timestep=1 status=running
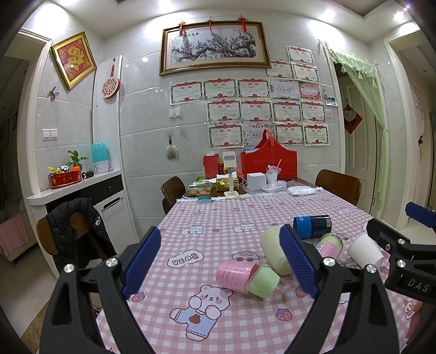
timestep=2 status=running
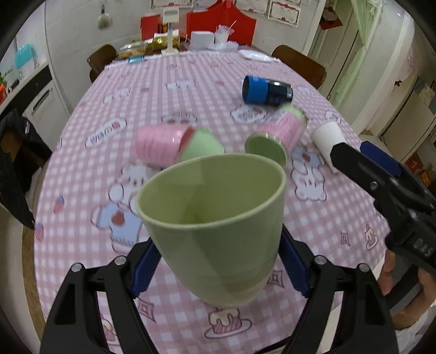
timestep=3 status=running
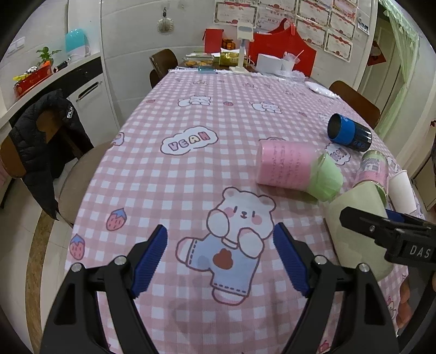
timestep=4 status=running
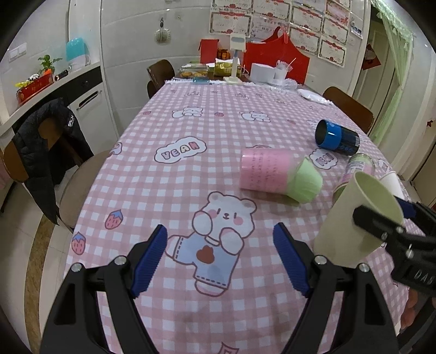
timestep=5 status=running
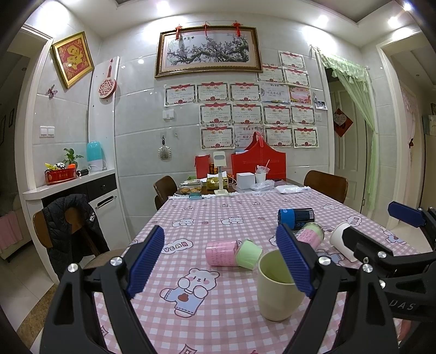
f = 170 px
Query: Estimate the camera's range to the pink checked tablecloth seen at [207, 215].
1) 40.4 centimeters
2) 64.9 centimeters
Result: 2
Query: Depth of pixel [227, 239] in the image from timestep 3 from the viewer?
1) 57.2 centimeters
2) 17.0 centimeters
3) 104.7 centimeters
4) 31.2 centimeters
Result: 2
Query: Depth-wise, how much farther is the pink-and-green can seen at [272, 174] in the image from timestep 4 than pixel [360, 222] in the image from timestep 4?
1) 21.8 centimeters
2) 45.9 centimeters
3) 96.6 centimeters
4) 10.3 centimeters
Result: 4
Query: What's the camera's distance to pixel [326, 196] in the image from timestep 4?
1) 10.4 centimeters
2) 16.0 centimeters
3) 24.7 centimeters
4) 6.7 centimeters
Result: 3
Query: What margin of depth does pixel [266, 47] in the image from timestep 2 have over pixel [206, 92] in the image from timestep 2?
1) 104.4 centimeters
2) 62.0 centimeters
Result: 2
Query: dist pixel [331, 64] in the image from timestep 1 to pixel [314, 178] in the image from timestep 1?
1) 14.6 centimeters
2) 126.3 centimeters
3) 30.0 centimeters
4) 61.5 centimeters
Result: 2
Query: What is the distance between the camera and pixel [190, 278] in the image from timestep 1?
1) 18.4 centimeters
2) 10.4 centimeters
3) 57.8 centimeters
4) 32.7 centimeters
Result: 4
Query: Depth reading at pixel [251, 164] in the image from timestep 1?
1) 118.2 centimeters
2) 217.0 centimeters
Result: 1
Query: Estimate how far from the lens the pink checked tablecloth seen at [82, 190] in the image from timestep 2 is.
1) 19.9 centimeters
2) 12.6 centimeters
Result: 1
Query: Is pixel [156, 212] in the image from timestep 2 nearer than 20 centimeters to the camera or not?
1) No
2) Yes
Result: 2
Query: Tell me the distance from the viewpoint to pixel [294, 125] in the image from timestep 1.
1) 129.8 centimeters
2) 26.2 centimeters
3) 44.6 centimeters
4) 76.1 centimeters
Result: 1
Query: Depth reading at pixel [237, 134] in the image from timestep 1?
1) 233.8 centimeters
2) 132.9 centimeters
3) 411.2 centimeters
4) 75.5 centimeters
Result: 2
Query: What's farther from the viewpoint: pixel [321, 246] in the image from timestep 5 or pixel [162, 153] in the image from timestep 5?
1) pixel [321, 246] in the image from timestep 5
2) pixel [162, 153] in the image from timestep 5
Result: 2
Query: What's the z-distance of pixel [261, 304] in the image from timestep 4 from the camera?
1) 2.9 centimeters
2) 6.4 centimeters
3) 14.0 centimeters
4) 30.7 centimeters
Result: 3
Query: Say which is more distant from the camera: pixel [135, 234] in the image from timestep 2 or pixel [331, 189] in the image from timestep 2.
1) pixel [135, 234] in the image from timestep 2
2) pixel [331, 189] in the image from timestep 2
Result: 2
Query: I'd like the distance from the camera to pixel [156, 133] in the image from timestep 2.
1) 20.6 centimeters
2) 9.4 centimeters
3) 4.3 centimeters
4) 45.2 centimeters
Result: 1
